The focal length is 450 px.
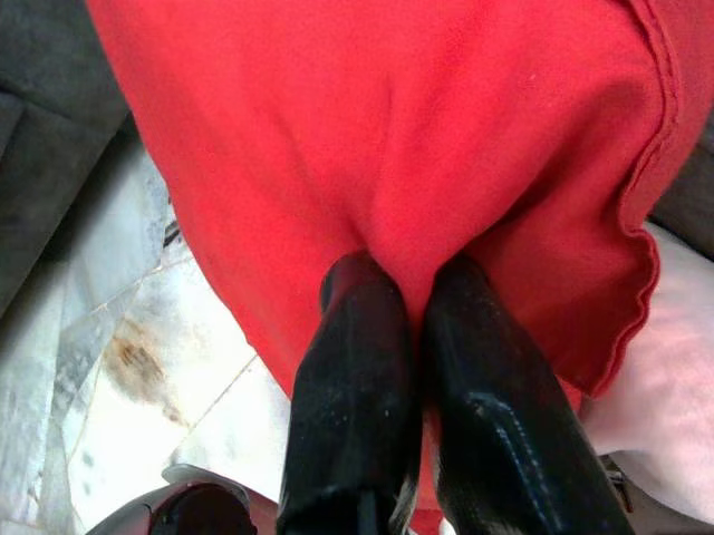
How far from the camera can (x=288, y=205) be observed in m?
0.11

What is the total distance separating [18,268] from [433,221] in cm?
95.8

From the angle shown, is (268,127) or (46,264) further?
(46,264)

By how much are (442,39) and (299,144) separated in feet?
0.12

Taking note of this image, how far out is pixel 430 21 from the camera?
70 mm

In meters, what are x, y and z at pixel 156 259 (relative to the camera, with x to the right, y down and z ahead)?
(-0.344, -0.002, 0.771)

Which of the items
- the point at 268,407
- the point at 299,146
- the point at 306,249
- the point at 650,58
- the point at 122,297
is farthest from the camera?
the point at 122,297

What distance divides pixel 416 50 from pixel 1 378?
4.017 ft

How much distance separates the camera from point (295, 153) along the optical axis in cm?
9.8

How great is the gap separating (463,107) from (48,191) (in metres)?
0.87

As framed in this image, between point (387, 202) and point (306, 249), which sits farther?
point (306, 249)

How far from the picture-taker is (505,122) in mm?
69

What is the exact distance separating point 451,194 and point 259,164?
60mm

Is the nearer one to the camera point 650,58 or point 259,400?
point 650,58

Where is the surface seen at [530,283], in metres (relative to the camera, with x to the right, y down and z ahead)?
(0.033, 0.004, 0.086)

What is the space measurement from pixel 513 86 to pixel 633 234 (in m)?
0.03

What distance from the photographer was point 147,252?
0.78m

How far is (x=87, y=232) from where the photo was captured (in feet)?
2.85

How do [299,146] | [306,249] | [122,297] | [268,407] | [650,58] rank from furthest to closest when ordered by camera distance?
[122,297] → [268,407] → [306,249] → [299,146] → [650,58]

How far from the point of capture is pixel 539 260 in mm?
83

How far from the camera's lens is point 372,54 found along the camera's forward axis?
0.08 m

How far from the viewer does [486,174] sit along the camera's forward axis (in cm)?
6.9

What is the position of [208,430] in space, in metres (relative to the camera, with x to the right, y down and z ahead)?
(-0.226, 0.260, 0.680)
